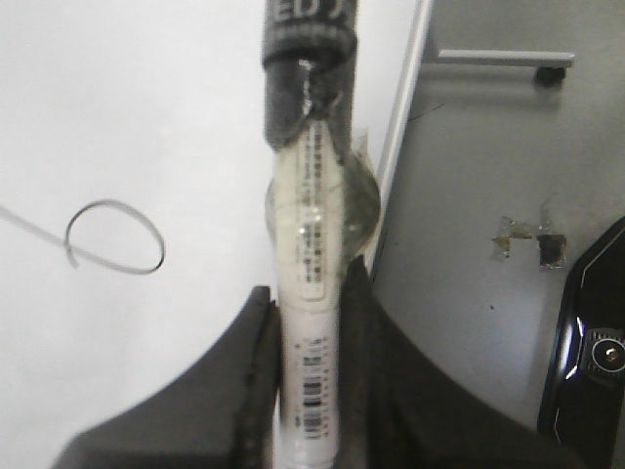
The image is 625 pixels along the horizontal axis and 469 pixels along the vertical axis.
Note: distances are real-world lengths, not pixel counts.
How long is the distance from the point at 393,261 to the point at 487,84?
48.0cm

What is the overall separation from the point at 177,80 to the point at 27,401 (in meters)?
0.207

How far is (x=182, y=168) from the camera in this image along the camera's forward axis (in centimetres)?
31.3

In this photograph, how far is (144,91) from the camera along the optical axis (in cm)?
30.1

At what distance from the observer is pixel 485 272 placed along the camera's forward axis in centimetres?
101.2

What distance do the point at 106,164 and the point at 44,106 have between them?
0.044 meters

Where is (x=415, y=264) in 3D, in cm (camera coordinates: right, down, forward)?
(22.8, 11.5, 107.0)

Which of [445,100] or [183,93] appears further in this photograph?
[445,100]

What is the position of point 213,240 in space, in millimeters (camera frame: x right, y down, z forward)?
(-68, 19, 325)

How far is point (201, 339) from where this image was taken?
1.055ft

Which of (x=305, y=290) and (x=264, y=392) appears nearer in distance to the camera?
(x=264, y=392)

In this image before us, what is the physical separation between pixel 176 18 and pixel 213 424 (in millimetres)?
304

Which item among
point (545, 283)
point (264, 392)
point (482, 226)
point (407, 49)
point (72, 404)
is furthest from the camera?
point (482, 226)

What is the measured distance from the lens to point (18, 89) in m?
0.263

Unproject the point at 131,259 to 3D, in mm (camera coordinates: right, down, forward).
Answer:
(-112, 29, 296)

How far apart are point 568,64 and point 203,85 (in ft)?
3.231

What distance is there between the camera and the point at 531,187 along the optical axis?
1037mm

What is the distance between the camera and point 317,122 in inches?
4.05

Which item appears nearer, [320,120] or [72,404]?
[320,120]

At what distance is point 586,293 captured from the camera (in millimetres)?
840

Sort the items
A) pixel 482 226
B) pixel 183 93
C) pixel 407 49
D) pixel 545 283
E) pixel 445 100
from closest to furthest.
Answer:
pixel 183 93 < pixel 407 49 < pixel 545 283 < pixel 482 226 < pixel 445 100

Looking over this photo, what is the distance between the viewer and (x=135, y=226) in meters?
0.297
